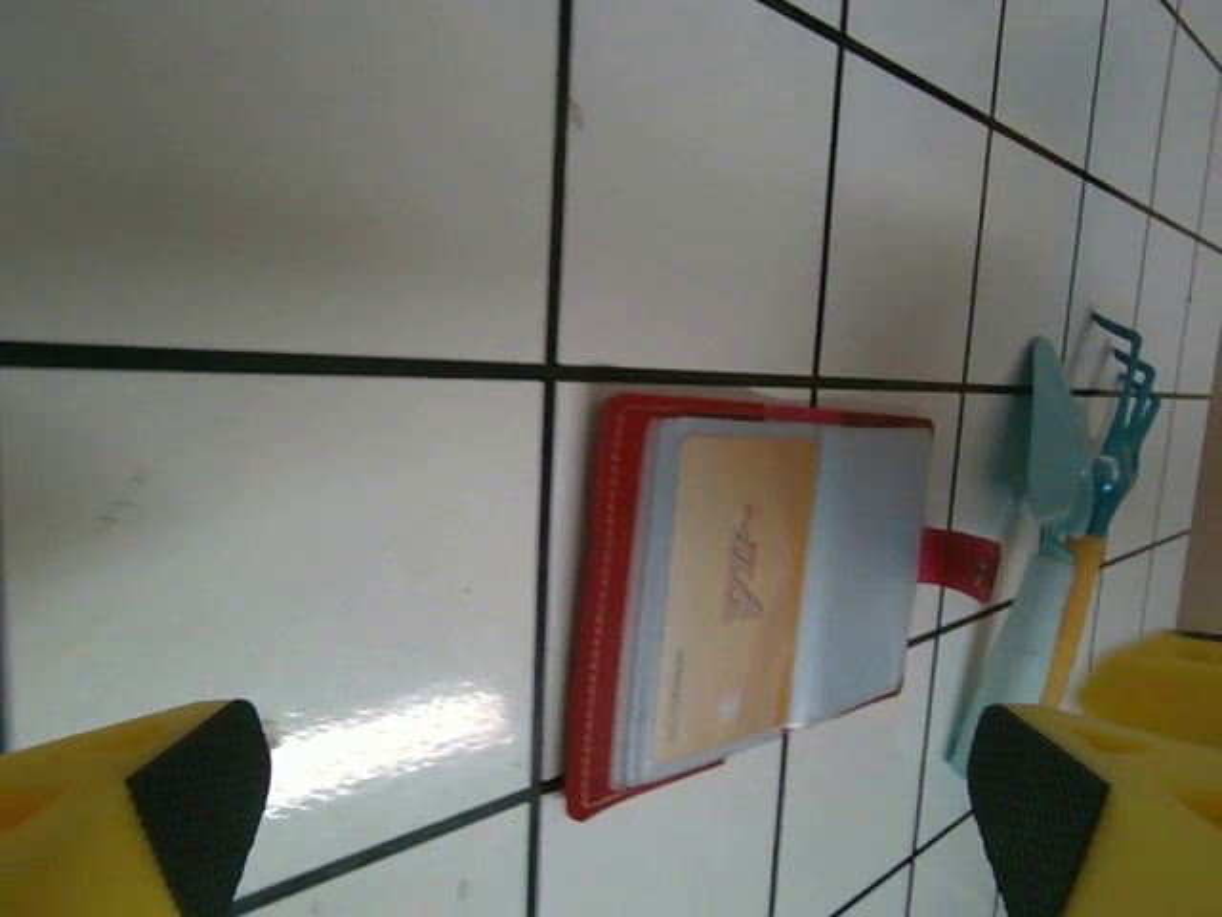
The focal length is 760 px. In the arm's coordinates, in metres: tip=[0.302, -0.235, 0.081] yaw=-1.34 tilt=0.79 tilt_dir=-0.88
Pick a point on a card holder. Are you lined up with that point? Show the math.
Card holder: pixel (869, 574)
Spot straight below the gripper: (368, 599)
Error right in the picture: about 0.164 m
Error up in the picture: about -0.023 m (measured parallel to the ground, though from here the point appears above the landing spot)
Picture right, in the arm's axes = (cos(yaw), sin(yaw)) = (cos(-1.34), sin(-1.34)) = (0.229, -0.973)
Picture up, in the arm's axes = (-sin(yaw), cos(yaw)) = (0.973, 0.229)
Move = error right * picture right + error up * picture up = 0.164 * (0.229, -0.973) + (-0.023) * (0.973, 0.229) = (0.015, -0.165) m
Target = tip + move = (0.302, -0.235) + (0.015, -0.165) = (0.317, -0.400) m
Length of the move = sqrt(0.015^2 + (-0.165)^2) = 0.166 m
Lined up (within 0.02 m)? 0.166 >= 0.02, so no
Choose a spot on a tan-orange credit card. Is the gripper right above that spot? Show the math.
Tan-orange credit card: pixel (736, 585)
Spot straight below the gripper: (368, 599)
Error right in the picture: about 0.098 m
Error up in the picture: about -0.014 m
Picture right, in the arm's axes = (cos(yaw), sin(yaw)) = (cos(-1.34), sin(-1.34)) = (0.229, -0.973)
Picture up, in the arm's axes = (-sin(yaw), cos(yaw)) = (0.973, 0.229)
Move = error right * picture right + error up * picture up = 0.098 * (0.229, -0.973) + (-0.014) * (0.973, 0.229) = (0.009, -0.099) m
Target = tip + move = (0.302, -0.235) + (0.009, -0.099) = (0.311, -0.334) m
Length of the move = sqrt(0.009^2 + (-0.099)^2) = 0.099 m
Lined up (within 0.02 m)? 0.099 >= 0.02, so no
